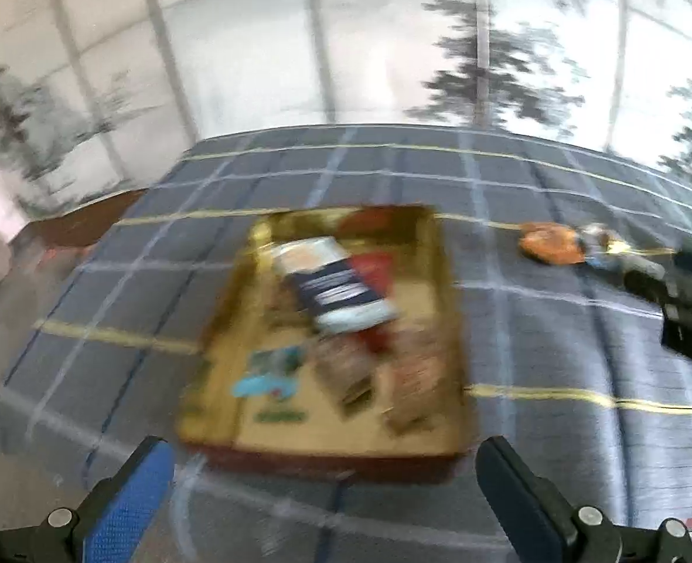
Q1. How far is point (204, 549) from where the picture was taken? [centimetres]
A1. 16.7cm or so.

Q2. What's the 3D distance point (98, 335) to point (246, 314)? [centimetres]
A2. Around 18.0cm, point to point.

Q3. how far between point (592, 437) and point (314, 446)
[centimetres]
A3. ~20.1cm

Q4. Depth check: is point (98, 335) in front of point (592, 437) from the camera's point of view?
A4. no

Q5. Which one's nearer, point (152, 48) or point (314, 446)?
A5. Going with point (314, 446).

Q6. Looking at this photo, what's the depth of point (555, 265)? [centimetres]
A6. Maybe 32.9cm.

Q7. At what distance from the camera does point (246, 314) appear? [centimetres]
A7. 30.4cm from the camera.

